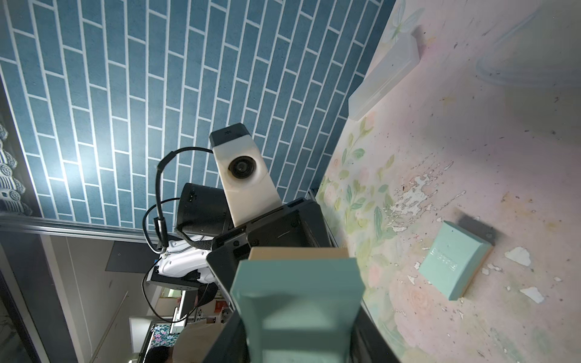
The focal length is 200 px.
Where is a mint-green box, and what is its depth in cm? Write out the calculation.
Pixel: (458, 251)
Endpoints: (438, 289), (469, 232)
Apparent span = √((469 - 438)² + (289 - 232)²) = 65 px
True span ≈ 7.9 cm
Depth = focal length · true span / apparent span = 200 · 7.9 / 65 = 24.3 cm
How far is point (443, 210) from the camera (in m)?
0.31
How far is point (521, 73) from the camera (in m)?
0.25
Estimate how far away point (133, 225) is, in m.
0.70
